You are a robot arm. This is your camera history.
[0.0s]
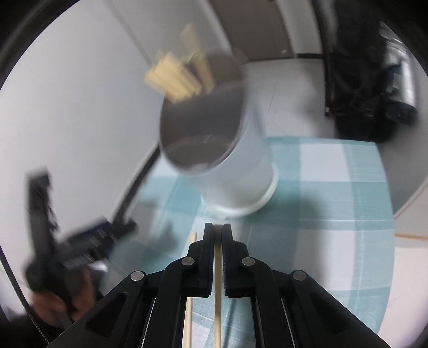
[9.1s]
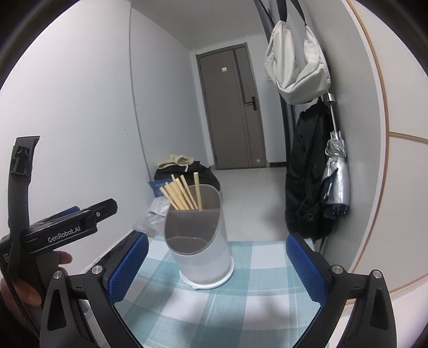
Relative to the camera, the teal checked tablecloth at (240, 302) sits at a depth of 9.2 inches.
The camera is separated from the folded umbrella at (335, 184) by 13.0 inches.
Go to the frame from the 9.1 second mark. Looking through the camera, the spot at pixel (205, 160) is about 101.2 inches away.
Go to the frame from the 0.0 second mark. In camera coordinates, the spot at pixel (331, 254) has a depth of 5.7 inches.
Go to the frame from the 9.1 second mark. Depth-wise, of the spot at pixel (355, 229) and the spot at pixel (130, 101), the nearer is the spot at pixel (355, 229).
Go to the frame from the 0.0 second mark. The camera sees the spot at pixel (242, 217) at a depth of 8.6 inches.
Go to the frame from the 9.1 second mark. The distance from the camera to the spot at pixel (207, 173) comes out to 56.4 inches.
